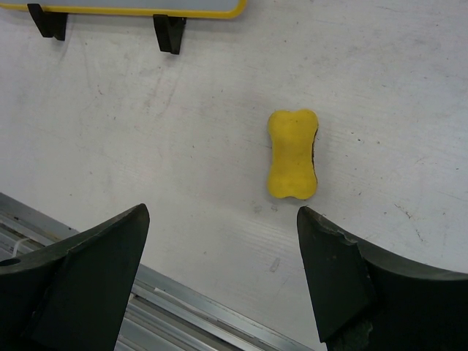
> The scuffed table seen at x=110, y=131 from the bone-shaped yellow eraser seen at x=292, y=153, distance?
About 7.7 in.
